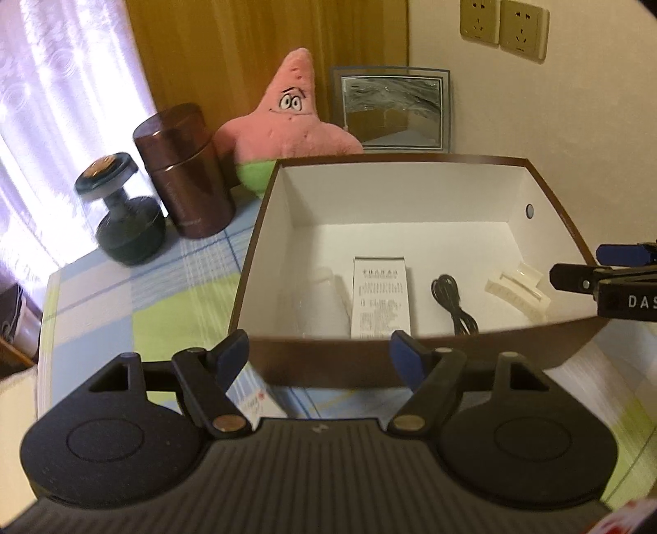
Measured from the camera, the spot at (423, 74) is 454 mm away.
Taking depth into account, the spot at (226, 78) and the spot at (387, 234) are 358 mm apart.
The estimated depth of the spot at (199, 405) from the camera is 67 mm.
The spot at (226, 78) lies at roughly 417 mm from the camera.
